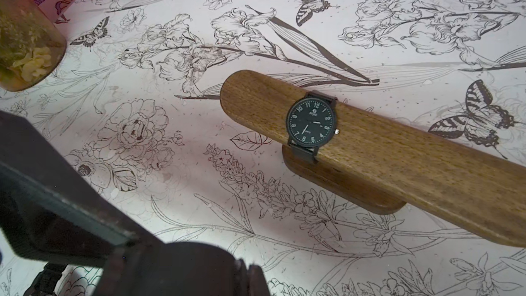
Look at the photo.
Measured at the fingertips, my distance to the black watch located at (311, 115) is 15.0 cm.
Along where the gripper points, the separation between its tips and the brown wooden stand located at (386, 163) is 10.2 cm.
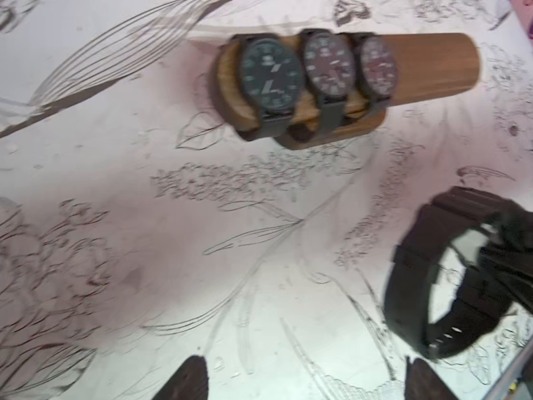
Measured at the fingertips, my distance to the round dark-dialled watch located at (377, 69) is 19.2 cm.
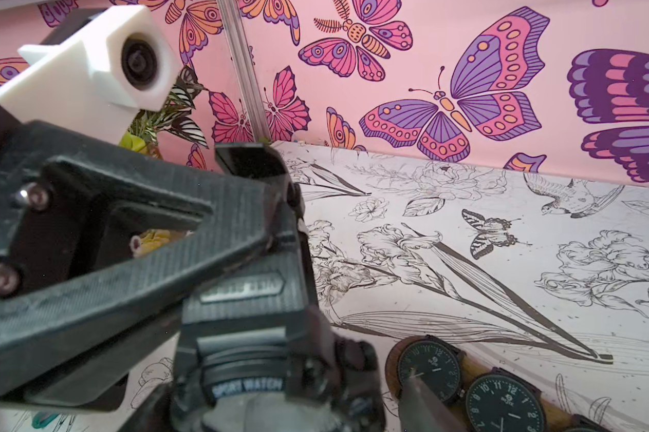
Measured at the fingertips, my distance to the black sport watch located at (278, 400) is 2.4 cm.
